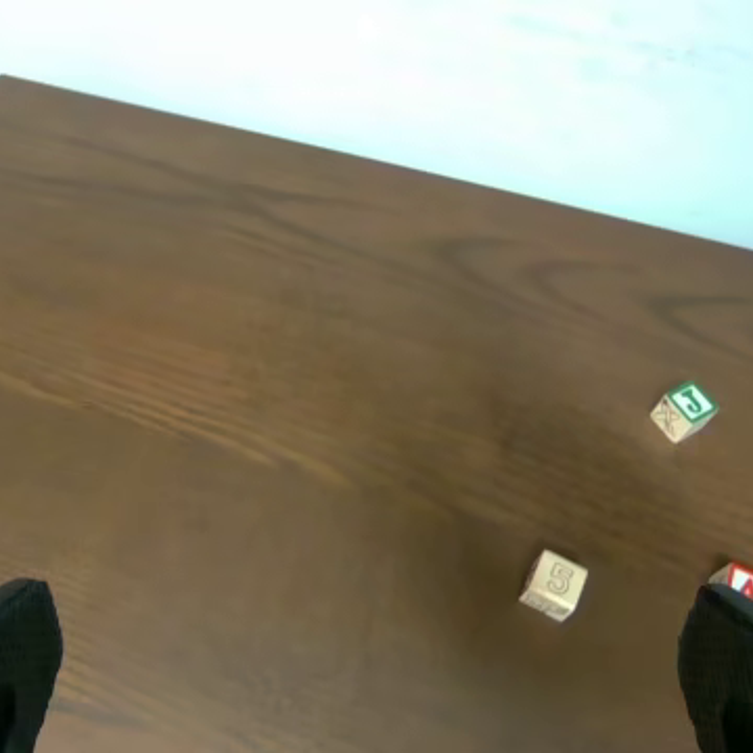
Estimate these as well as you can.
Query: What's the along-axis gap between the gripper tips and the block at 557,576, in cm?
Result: 25.8 centimeters
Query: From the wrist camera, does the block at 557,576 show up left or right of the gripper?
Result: right
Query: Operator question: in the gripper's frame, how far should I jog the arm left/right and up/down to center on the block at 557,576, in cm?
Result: right 12.2 centimeters; down 22.9 centimeters
